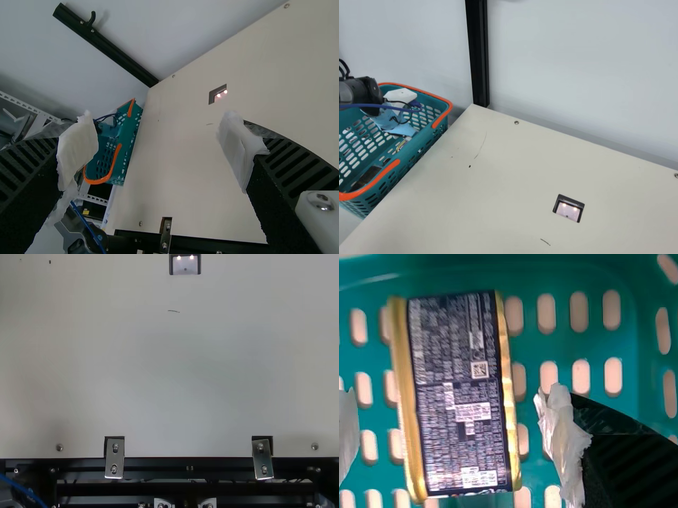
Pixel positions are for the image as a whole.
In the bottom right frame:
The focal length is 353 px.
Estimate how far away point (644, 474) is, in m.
0.084
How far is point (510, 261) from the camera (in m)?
0.196
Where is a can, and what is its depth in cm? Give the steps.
Location: (459, 394)
Endpoints: (444, 295), (465, 494)
Apparent size = sqrt((465 - 444)^2 + (494 - 295)^2) = 200 px
Real size: about 8.8 cm
Distance from the camera = focal length * real size / apparent size = 353 * 8.8 / 200 = 15.5 cm
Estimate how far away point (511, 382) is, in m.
0.151
